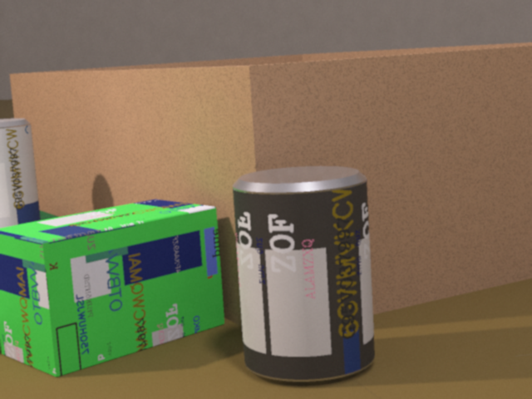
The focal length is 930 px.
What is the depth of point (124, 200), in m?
0.78
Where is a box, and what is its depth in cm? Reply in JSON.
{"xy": [108, 283], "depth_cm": 55.2}
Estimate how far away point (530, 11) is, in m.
3.47
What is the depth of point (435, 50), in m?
1.01
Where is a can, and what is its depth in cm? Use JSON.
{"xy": [304, 273], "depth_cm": 48.2}
